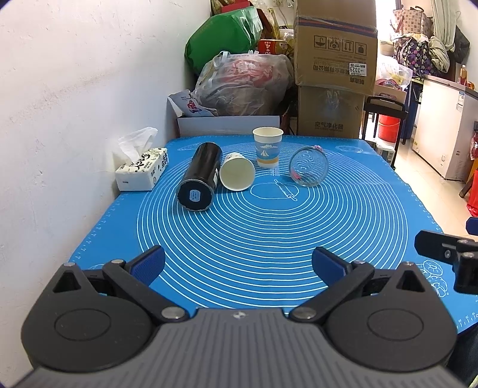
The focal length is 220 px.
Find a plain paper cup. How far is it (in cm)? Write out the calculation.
Location: (237, 171)
Edges: (221, 165), (254, 180)
Apparent size = √((254 − 221)² + (180 − 165)²) = 36 px
Physical size ≈ 7.0 cm
Distance = focal length × physical size ÷ apparent size = 220 × 7.0 ÷ 36 = 42.8 cm
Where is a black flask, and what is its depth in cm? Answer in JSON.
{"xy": [200, 176], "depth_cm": 38.1}
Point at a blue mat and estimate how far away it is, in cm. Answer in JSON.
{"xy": [269, 226], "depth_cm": 36.0}
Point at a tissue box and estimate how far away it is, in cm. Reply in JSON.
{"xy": [143, 171], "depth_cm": 44.1}
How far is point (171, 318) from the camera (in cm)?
5.7
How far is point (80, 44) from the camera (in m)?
0.277
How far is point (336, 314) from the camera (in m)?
0.055
